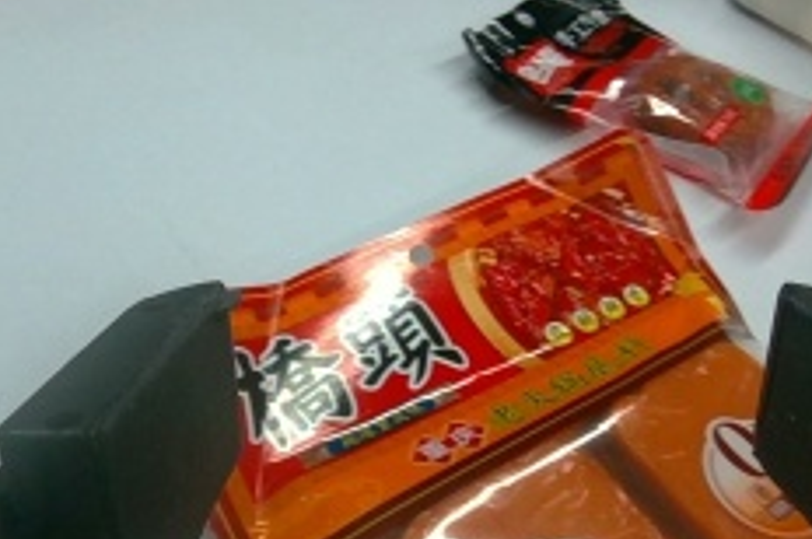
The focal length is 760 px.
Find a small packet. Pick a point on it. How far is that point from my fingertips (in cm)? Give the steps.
Where the fingertips would meet: at (488, 328), depth ~ 10.8 cm
Small packet: at (586, 61), depth ~ 34.4 cm
Ahead = object depth - fingertip depth = 34.4 - 10.8 = 23.6 cm
Right of the fingertips ~ 5.5 cm
Down from the fingertips ~ -13.2 cm
Distance = sqrt(ahead**2 + right**2 + down**2) = sqrt(23.6**2 + 5.5**2 + (-13.2)**2) = 27.6 cm
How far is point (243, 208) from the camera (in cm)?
26.9
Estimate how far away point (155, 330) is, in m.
0.090
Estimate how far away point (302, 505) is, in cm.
18.8
